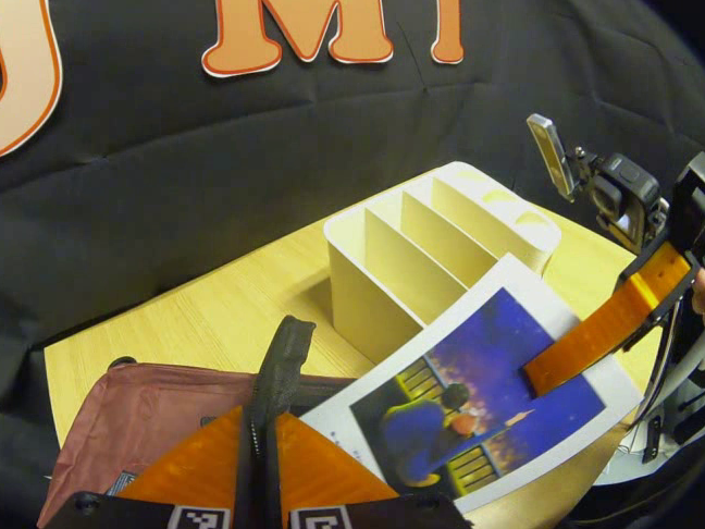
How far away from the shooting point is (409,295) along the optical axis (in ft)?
1.66

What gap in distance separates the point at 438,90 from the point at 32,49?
2.546 ft

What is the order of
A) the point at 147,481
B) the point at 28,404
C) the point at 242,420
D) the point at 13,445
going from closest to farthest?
the point at 147,481 → the point at 242,420 → the point at 13,445 → the point at 28,404

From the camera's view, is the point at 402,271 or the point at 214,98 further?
the point at 402,271

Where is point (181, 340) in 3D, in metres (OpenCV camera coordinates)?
(-0.275, 0.144, 0.506)

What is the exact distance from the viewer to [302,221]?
702 millimetres

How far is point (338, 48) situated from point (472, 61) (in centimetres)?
50.0

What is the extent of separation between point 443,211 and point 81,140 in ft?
1.85

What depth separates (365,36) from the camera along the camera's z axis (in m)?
0.47

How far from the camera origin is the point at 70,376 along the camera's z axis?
40.9 centimetres

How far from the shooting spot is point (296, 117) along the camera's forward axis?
50.0 cm

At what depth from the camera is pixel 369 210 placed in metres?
0.48

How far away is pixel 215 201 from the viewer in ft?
1.67

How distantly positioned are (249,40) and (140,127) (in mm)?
196

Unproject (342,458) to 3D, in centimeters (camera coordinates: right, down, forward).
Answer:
(0.1, 7.1, 9.7)

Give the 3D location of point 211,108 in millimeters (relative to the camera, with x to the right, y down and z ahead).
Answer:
(-170, -239, 390)

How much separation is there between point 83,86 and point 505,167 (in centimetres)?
133.9

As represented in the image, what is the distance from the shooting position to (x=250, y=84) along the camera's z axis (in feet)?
1.32

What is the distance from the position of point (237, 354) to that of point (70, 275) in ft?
0.99

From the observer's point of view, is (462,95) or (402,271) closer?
(402,271)

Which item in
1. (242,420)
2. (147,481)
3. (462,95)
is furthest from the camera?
(462,95)

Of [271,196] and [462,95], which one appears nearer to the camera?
[271,196]

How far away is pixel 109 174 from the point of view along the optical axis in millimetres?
348
